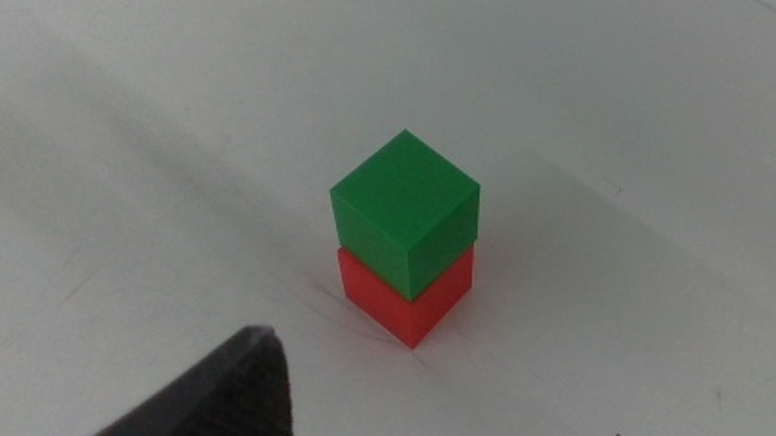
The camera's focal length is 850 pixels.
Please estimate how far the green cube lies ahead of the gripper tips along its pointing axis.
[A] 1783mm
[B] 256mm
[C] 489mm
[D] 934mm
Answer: [B]
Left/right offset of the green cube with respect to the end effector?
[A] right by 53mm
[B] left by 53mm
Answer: [B]
